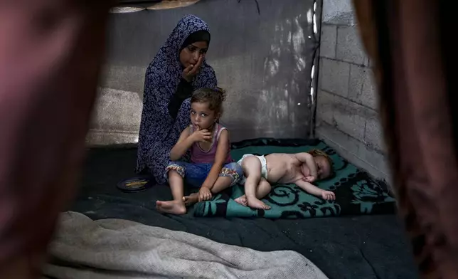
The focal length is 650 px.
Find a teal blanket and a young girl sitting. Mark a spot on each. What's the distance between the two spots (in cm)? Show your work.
Teal blanket: pixel (296, 198), depth ≈ 416.1 cm
Young girl sitting: pixel (203, 155), depth ≈ 437.0 cm
Offset across the image ≈ 66.2 cm
Depth offset = 437.0 − 416.1 = 20.9 cm
Distance = √(offset across the image² + depth offset²) = √(66.2² + 20.9²) = 69.4 cm
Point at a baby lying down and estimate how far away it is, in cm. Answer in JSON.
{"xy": [284, 174], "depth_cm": 441.0}
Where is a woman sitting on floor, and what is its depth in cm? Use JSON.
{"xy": [171, 93], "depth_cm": 459.6}
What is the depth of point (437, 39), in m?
1.93
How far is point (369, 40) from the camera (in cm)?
196.2
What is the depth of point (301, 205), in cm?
405.2
